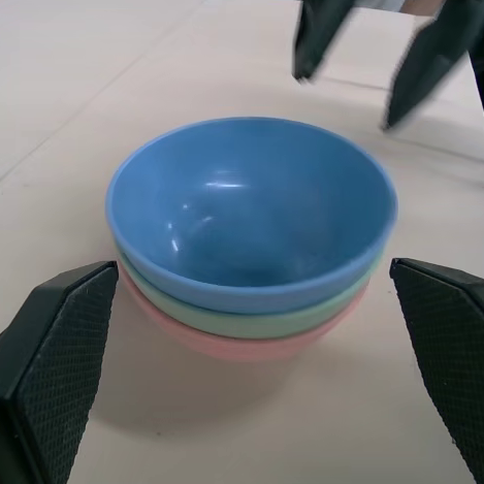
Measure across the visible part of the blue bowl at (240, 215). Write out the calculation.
Physical size ≈ 12.3 cm
Endpoints: (106, 215), (395, 215)
Apparent size = 395 - 106 = 289 px
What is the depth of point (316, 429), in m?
0.176
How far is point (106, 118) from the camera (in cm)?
37.1
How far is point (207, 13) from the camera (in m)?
0.561
